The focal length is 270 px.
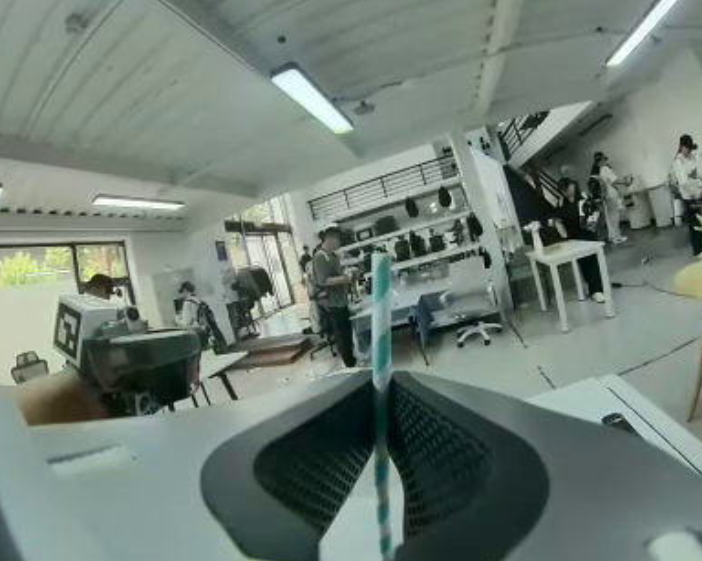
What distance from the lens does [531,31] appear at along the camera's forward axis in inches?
63.33

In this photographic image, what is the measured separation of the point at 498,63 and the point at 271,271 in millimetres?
4700

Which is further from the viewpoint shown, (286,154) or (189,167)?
(286,154)

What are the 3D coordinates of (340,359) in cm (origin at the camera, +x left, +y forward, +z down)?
(14.8, 382.1, 108.2)

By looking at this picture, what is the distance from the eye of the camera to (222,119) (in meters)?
2.36

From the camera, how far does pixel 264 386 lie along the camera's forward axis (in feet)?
11.47

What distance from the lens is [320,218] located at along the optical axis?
15.794 feet

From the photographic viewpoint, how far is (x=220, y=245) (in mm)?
5052

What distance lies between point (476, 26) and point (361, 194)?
10.712ft

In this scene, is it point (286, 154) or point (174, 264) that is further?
point (174, 264)

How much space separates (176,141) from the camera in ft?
8.11

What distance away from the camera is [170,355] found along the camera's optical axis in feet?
0.80

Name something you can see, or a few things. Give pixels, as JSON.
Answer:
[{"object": "thin teal-and-white striped straw", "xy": [382, 329]}]

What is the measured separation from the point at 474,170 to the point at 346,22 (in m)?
2.46

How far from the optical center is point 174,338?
0.25 m

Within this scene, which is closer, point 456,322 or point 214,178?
point 456,322

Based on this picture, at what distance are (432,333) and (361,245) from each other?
1.47m

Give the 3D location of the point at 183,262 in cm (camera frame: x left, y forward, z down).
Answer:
(310.7, 486.0, -27.2)
